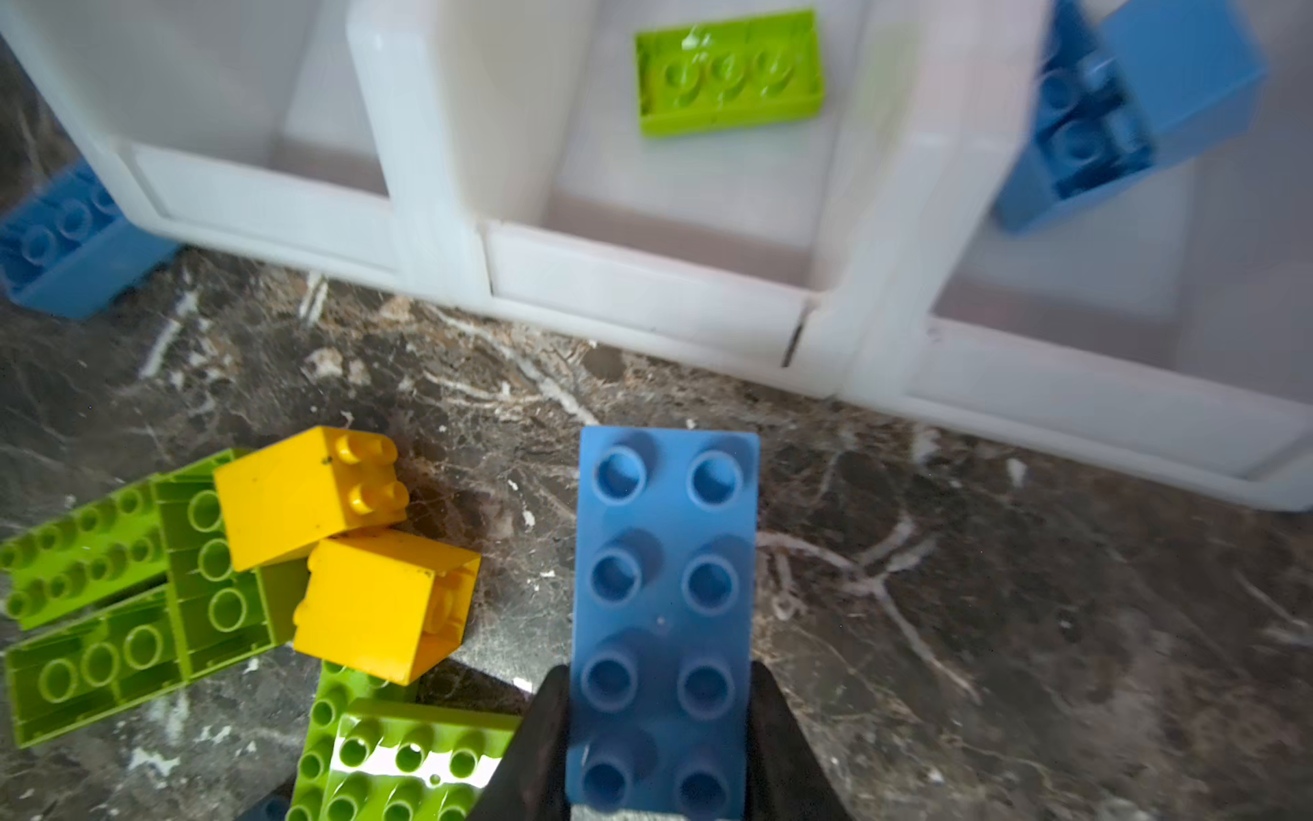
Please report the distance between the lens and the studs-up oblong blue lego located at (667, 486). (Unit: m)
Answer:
0.08 m
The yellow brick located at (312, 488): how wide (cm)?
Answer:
3 cm
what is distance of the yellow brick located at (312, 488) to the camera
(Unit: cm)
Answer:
14 cm
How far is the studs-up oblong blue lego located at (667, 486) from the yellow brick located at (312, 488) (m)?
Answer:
0.13 m
